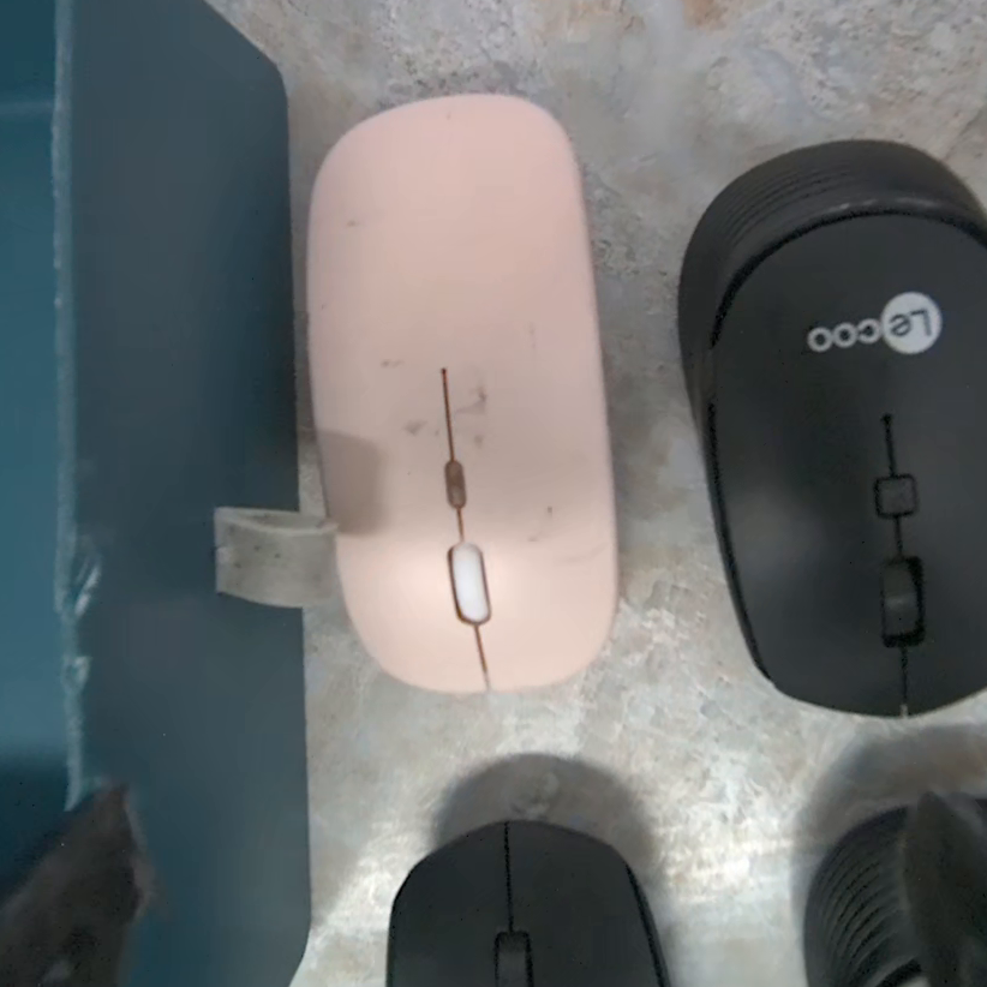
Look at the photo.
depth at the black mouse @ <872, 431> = 0.14m
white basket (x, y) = can't see any white basket
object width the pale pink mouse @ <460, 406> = 0.06m
